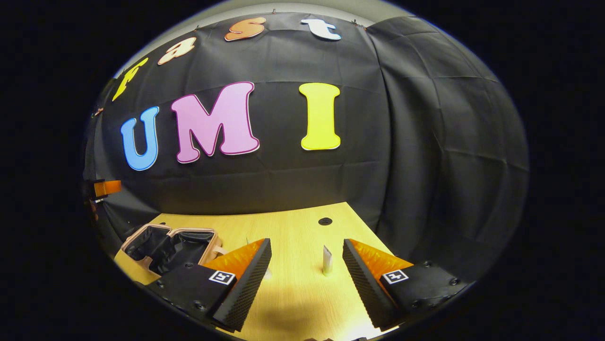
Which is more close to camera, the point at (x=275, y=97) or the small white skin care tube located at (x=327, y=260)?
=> small white skin care tube located at (x=327, y=260)
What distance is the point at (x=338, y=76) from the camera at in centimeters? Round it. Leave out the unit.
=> 50
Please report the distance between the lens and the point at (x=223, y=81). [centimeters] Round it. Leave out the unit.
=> 42
